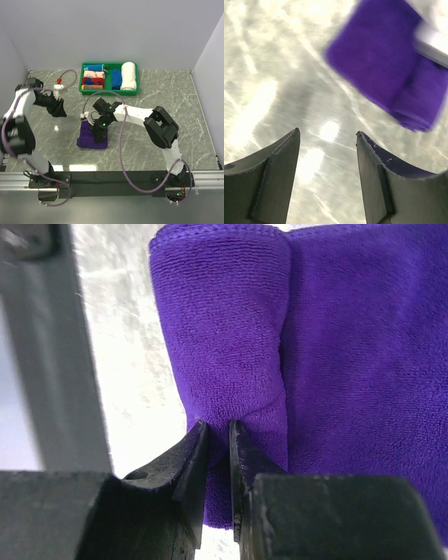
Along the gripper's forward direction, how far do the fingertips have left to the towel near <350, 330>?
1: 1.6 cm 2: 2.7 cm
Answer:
2
